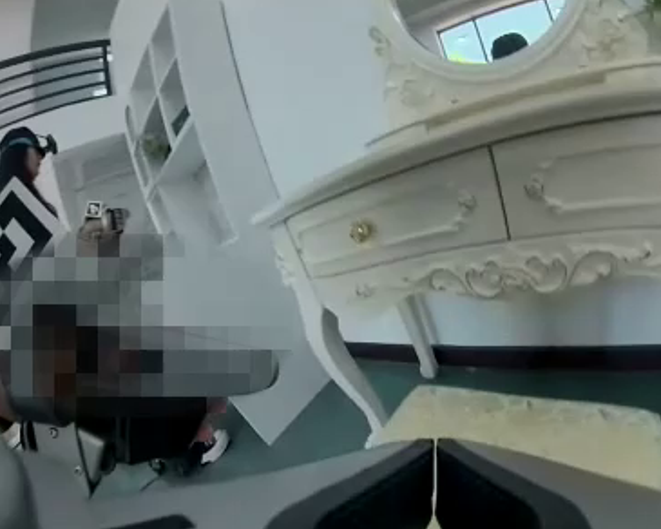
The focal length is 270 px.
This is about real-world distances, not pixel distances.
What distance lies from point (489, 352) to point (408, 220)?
2.322 ft

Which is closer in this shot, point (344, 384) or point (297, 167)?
point (344, 384)

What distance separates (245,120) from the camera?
1.126m

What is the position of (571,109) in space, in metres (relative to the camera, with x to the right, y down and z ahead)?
(0.207, -0.159, 0.176)

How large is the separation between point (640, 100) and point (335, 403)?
122.7 centimetres

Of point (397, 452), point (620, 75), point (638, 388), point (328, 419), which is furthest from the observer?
point (328, 419)

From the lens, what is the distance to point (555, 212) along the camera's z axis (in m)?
0.234

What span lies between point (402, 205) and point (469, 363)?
78.0 centimetres

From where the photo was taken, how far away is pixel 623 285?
0.441 metres

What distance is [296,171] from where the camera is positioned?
1.063 metres

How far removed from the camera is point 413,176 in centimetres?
34.1

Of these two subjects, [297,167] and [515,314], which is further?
[297,167]

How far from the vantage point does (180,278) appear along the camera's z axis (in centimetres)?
96.7

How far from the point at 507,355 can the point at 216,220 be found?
1.344 meters

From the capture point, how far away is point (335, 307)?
52.7 centimetres

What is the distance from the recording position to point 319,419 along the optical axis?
1040 millimetres

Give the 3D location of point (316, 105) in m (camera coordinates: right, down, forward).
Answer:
(-0.072, -0.512, 0.883)

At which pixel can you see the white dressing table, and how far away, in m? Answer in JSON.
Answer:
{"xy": [574, 205], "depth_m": 0.215}
